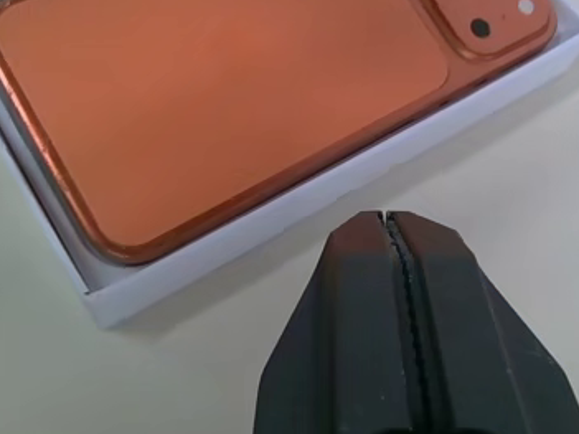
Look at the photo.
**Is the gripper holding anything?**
No, the gripper's jaws look closed with nothing held between them.

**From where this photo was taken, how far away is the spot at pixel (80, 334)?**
0.165m

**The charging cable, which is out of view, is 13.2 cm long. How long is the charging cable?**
13.2 cm

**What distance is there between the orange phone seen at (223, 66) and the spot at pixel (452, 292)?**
0.109m

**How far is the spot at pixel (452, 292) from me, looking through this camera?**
0.071m

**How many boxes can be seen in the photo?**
There is one box.

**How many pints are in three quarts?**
6 pints

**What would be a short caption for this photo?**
Orange phone in a white box near a gripper

